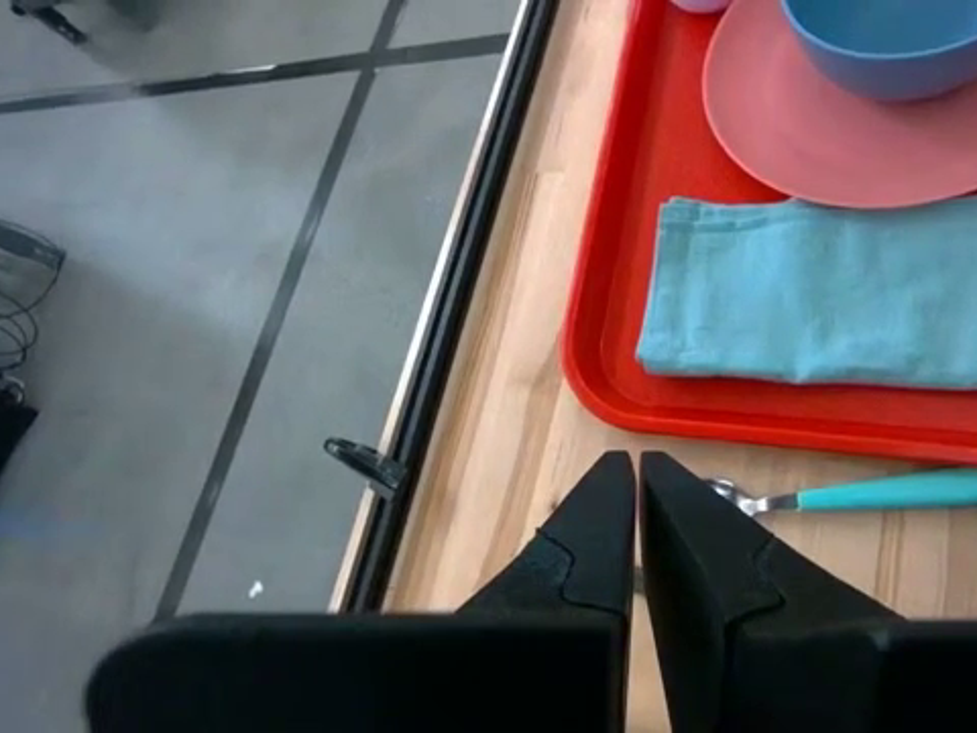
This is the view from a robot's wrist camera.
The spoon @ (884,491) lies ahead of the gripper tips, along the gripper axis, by 20.7 cm.
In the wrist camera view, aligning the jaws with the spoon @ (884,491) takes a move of 14.8 cm to the right and 12.2 cm down.
